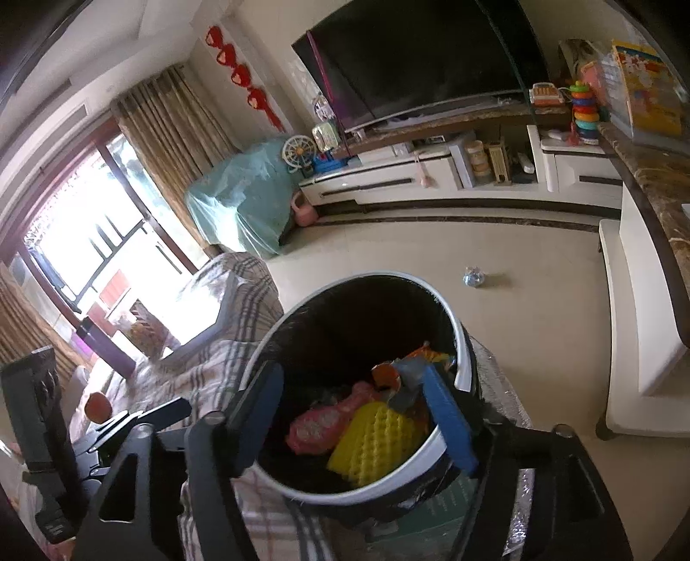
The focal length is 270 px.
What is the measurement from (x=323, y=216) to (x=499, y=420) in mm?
1990

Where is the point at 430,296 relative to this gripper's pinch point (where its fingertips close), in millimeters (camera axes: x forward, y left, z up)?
(69, -60, 36)

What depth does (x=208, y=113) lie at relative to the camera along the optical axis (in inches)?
78.69

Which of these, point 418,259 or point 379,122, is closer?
point 418,259

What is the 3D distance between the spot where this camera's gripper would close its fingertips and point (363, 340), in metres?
0.158

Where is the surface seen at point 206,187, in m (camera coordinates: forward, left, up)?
(1.918, 1.248, 0.935)

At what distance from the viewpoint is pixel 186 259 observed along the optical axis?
2378mm

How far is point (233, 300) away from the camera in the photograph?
0.438 metres

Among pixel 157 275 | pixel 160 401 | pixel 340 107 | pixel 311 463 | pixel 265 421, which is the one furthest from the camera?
pixel 157 275

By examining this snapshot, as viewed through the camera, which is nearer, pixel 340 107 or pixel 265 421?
pixel 265 421

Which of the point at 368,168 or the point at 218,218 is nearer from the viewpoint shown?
the point at 368,168

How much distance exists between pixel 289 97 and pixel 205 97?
1236mm

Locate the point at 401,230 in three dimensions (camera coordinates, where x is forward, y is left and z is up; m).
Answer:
(1.303, -0.257, 0.333)

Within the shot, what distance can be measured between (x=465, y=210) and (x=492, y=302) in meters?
0.589

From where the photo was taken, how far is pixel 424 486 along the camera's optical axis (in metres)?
0.134

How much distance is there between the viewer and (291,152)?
1.662 meters

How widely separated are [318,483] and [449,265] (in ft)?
3.029

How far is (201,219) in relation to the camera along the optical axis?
2069 mm

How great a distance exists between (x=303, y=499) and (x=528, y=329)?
0.713 meters

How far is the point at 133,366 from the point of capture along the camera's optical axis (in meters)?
0.511

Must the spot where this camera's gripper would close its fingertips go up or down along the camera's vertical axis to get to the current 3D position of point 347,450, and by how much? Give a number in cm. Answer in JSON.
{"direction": "down", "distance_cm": 8.7}

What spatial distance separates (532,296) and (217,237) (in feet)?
7.706

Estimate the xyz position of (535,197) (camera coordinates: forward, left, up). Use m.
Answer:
(0.858, -0.771, 0.410)

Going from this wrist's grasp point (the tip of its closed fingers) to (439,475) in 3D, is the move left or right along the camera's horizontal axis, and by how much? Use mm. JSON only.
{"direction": "right", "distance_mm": 56}

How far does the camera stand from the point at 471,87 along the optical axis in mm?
803

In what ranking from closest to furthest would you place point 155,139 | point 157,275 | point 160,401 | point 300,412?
point 300,412 → point 160,401 → point 155,139 → point 157,275

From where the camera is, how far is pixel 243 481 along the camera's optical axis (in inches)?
6.56
